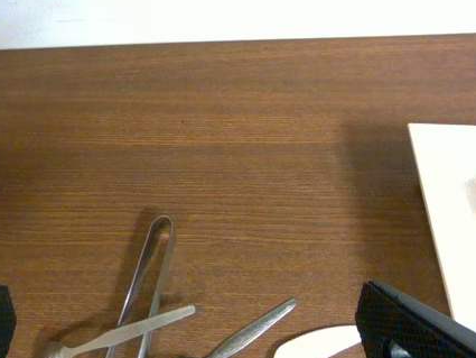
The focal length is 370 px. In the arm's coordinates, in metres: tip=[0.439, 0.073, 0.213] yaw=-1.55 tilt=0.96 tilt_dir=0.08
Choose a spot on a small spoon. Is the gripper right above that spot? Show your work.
Small spoon: pixel (126, 333)
Spot straight below the gripper: (207, 349)
Error right in the picture ≈ -0.064 m
Error up in the picture ≈ 0.010 m
Picture right, in the arm's axes = (cos(yaw), sin(yaw)) = (cos(-1.55), sin(-1.55)) = (0.021, -1.000)
Picture up, in the arm's axes = (-sin(yaw), cos(yaw)) = (1.000, 0.021)
Move = error right · picture right + error up · picture up = -0.064 · (0.021, -1.000) + 0.010 · (1.000, 0.021) = (0.009, 0.064) m
New position = tip + move = (0.439, 0.073) + (0.009, 0.064) = (0.448, 0.137) m
Distance to move = √(0.009² + 0.064²) = 0.065 m
Lined up (within 0.02 m)? 0.065 ≥ 0.02, so no
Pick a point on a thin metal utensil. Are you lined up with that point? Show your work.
Thin metal utensil: pixel (162, 219)
Spot straight below the gripper: (207, 349)
Error right in the picture ≈ -0.041 m
Error up in the picture ≈ 0.111 m
Picture right, in the arm's axes = (cos(yaw), sin(yaw)) = (cos(-1.55), sin(-1.55)) = (0.021, -1.000)
Picture up, in the arm's axes = (-sin(yaw), cos(yaw)) = (1.000, 0.021)
Move = error right · picture right + error up · picture up = -0.041 · (0.021, -1.000) + 0.111 · (1.000, 0.021) = (0.110, 0.043) m
New position = tip + move = (0.439, 0.073) + (0.110, 0.043) = (0.549, 0.116) m
Distance to move = √(0.110² + 0.043²) = 0.118 m
Lined up (within 0.02 m)? 0.118 ≥ 0.02, so no
